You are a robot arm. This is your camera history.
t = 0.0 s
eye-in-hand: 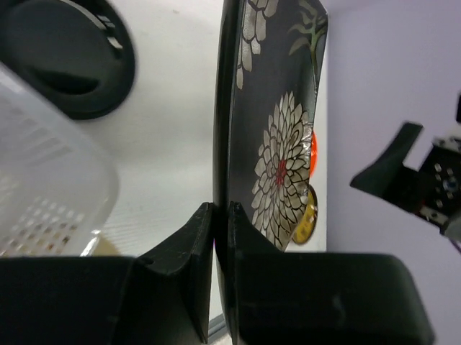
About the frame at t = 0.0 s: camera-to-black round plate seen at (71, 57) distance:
293 mm.
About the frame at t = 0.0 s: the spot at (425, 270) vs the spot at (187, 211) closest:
The spot at (187, 211).
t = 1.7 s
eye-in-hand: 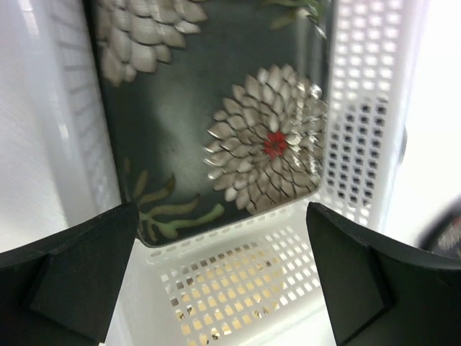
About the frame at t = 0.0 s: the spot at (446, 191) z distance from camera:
307 mm.
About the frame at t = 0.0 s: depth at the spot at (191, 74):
424 mm.
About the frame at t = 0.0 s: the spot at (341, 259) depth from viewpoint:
34 mm.
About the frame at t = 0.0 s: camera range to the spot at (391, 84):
734 mm.
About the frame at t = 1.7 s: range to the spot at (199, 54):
200 mm.
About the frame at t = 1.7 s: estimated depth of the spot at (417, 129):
443 mm.
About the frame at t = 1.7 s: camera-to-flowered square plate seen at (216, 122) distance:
224 mm.
